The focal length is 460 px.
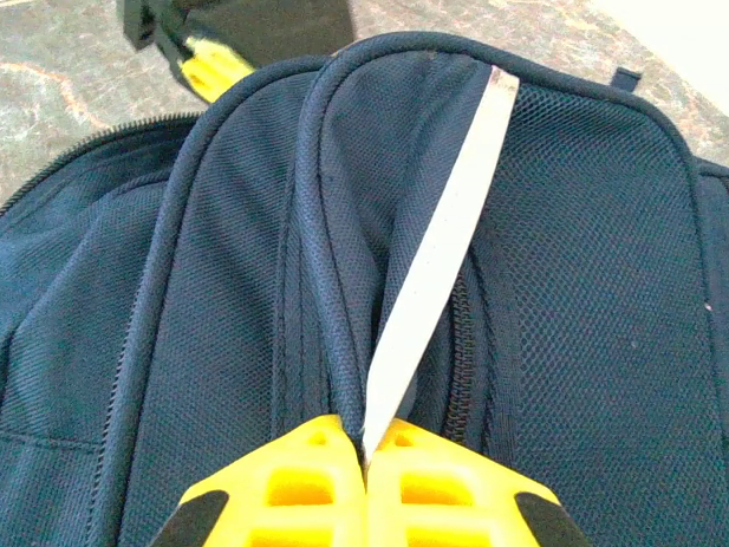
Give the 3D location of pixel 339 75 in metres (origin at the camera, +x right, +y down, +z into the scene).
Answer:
(-0.006, -0.047, 0.108)

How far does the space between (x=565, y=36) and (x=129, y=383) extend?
1.867ft

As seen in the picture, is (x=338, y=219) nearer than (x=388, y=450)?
No

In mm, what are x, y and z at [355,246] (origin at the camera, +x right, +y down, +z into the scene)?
(-2, -6, 98)

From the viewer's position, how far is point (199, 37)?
6.22 inches

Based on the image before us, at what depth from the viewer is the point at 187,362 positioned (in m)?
0.106

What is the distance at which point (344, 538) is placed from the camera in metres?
0.054

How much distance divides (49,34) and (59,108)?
0.114m

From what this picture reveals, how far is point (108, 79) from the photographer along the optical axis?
17.61 inches

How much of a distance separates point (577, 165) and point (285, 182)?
0.083 m

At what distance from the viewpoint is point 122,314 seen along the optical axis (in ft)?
0.448

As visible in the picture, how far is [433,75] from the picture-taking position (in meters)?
0.117

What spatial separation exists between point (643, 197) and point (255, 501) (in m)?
0.134

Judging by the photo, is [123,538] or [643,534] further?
[643,534]

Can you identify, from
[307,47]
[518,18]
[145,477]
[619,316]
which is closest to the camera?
[145,477]

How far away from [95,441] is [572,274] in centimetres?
14.3

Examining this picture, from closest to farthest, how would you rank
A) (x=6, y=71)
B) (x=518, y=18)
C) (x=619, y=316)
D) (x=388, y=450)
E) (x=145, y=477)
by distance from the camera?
(x=388, y=450), (x=145, y=477), (x=619, y=316), (x=6, y=71), (x=518, y=18)

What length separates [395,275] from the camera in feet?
0.313

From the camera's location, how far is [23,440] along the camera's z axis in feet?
0.440

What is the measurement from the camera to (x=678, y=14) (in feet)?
1.537

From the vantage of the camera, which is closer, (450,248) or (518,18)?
(450,248)

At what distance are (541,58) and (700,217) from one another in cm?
41.5

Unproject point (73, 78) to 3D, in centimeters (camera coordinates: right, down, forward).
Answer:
(-28.3, -19.0, 44.7)
